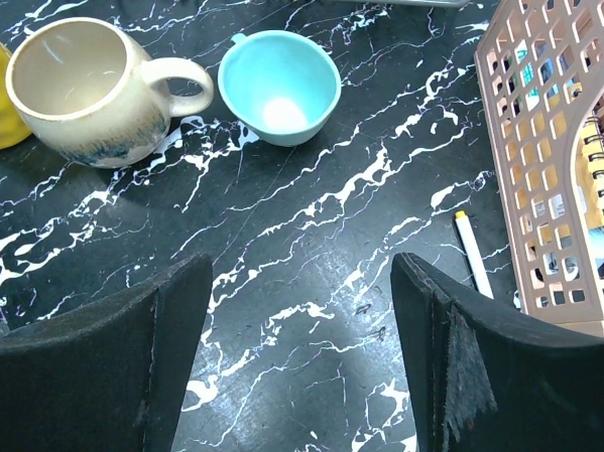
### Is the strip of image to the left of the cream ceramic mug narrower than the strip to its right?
Yes

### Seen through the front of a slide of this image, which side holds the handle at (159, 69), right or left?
Left

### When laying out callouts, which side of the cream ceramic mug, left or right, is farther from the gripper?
Left

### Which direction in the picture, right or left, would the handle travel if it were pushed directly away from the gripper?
Left

